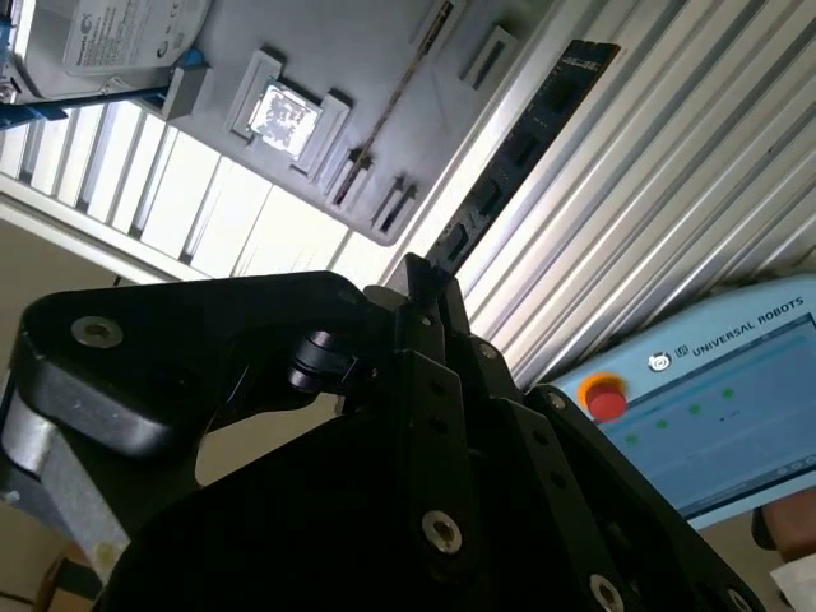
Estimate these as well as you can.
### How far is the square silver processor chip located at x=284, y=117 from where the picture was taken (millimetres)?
314 millimetres

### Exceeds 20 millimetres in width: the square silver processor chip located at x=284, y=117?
Yes

